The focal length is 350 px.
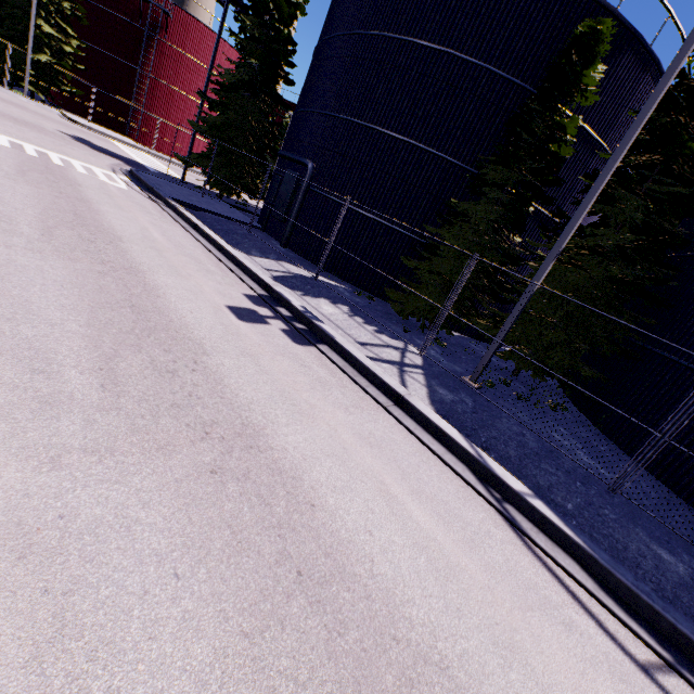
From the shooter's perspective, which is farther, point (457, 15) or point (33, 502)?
point (457, 15)

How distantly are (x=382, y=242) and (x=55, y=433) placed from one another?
1342cm

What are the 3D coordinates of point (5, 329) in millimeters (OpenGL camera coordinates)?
(-3989, 209, -4059)

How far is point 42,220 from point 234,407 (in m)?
6.69

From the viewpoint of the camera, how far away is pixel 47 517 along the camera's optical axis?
254 centimetres

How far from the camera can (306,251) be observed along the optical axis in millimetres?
16266

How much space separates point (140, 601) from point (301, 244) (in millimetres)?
15476

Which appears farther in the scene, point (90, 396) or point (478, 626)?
point (90, 396)

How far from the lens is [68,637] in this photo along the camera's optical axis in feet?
6.70

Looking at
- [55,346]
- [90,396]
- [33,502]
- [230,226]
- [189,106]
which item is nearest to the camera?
[33,502]

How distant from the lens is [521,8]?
1181 cm

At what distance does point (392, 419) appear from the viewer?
617cm

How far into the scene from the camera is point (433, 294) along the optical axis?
475 inches

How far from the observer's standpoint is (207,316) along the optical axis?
6.68m

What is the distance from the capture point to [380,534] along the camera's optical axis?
147 inches

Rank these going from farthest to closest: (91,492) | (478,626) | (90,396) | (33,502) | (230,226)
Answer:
(230,226)
(90,396)
(478,626)
(91,492)
(33,502)

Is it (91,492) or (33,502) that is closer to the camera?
(33,502)

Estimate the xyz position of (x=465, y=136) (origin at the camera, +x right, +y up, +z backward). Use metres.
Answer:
(4.50, 7.99, -13.15)

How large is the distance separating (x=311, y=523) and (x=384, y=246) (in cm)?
1299

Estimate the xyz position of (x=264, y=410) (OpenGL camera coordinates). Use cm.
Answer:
(-115, -88, -479)

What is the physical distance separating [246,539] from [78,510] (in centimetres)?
131

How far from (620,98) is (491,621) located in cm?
1799

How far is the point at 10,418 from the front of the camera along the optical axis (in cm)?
310
